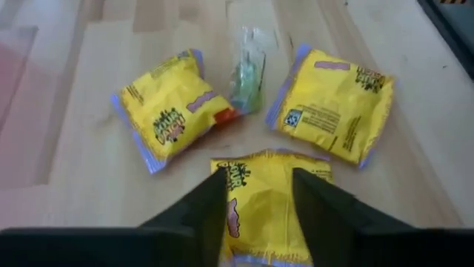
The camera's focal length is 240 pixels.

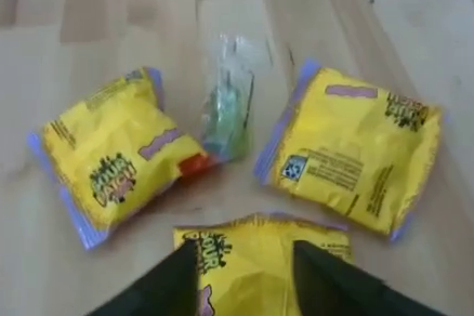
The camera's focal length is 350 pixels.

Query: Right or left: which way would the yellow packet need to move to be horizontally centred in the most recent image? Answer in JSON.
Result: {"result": "left"}
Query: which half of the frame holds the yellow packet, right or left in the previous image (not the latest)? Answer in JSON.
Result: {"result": "right"}
